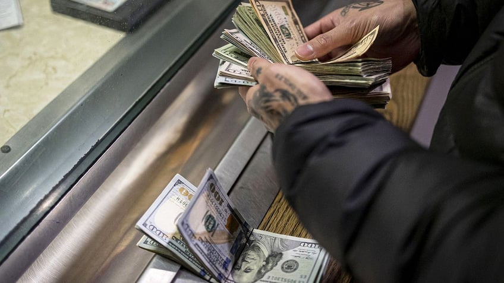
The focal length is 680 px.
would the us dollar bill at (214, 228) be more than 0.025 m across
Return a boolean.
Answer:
True
